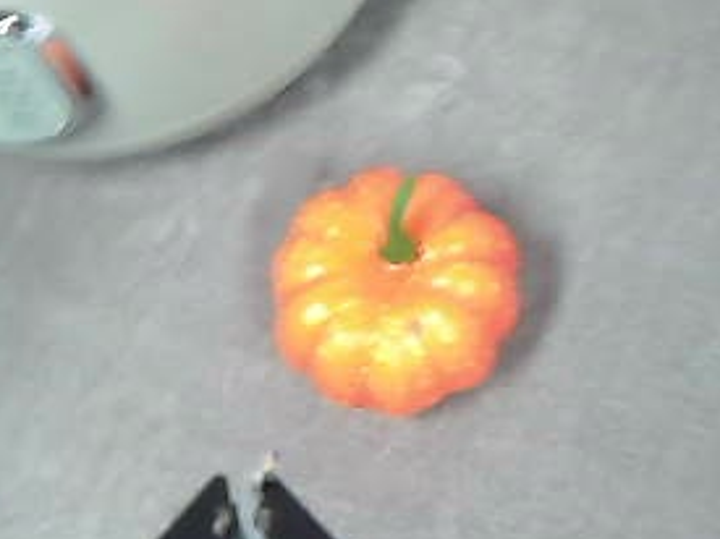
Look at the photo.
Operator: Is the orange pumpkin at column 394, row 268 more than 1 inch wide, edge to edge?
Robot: Yep.
